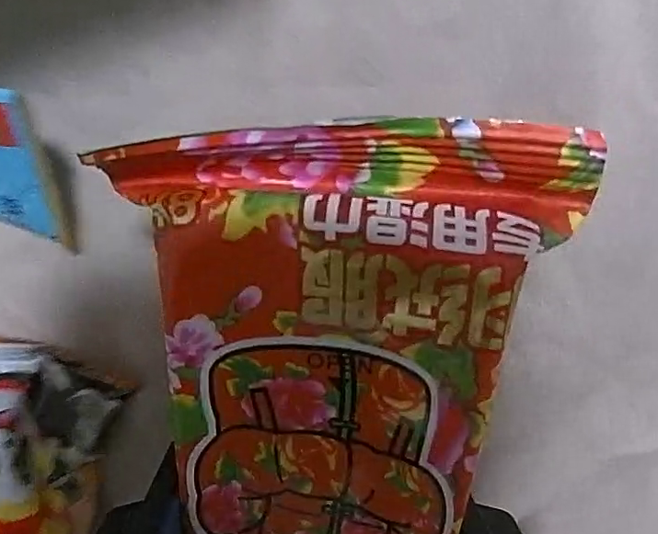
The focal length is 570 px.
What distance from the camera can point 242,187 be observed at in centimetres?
7.2

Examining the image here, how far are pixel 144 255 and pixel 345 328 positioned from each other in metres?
0.061

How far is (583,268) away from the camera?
112 millimetres

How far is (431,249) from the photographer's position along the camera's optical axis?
70mm

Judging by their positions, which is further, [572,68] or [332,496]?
[572,68]

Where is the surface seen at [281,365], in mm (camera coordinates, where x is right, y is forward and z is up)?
(-6, 76, -13)

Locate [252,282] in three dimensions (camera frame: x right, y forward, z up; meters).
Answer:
(-0.010, 0.074, -0.002)

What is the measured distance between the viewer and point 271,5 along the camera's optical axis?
0.110 metres

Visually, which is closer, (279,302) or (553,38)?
(279,302)

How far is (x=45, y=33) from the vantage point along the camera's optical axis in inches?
4.48

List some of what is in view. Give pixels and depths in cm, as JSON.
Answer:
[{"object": "red flowered packet", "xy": [350, 388], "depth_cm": 7.5}]

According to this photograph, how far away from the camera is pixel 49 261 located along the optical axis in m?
0.118

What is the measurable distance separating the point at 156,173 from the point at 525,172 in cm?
4.9

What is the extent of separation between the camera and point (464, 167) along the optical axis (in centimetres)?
6.9

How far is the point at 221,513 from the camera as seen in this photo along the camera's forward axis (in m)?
0.084

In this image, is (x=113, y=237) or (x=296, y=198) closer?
(x=296, y=198)

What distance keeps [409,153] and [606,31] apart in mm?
72
